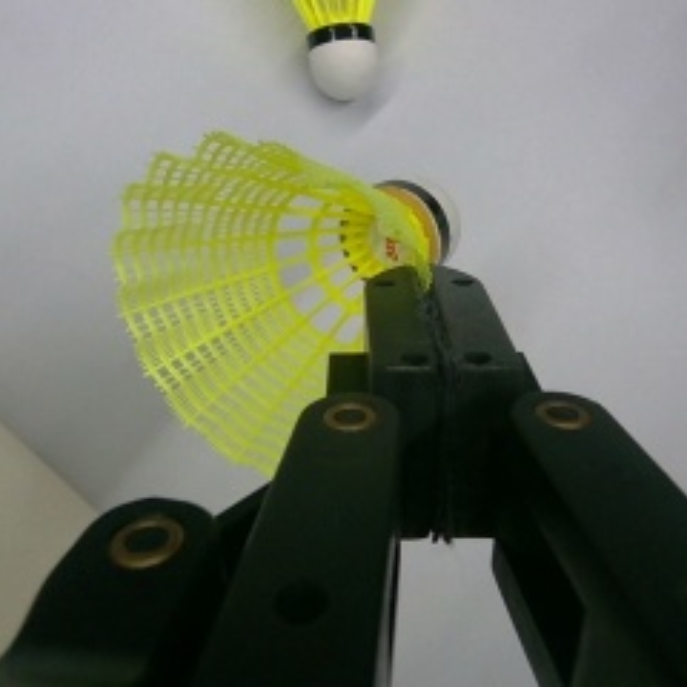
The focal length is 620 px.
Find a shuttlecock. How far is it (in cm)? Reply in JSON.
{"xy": [342, 50], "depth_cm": 23.0}
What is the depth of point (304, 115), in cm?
25.2
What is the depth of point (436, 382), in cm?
8.9
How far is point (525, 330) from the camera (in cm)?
25.2
